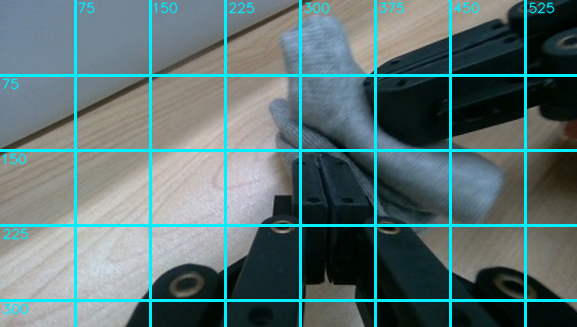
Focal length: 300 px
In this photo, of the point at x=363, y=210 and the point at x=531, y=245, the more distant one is the point at x=531, y=245.
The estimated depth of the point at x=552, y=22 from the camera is 3.1 inches.
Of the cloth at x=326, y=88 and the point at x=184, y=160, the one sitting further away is the point at x=184, y=160.
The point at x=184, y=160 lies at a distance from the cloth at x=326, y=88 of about 2.9 inches.
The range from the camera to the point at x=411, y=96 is 3.2 inches.
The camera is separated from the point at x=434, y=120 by 3.3 inches.
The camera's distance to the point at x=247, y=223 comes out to 4.5 inches.
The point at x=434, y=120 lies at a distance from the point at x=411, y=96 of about 0.4 inches.
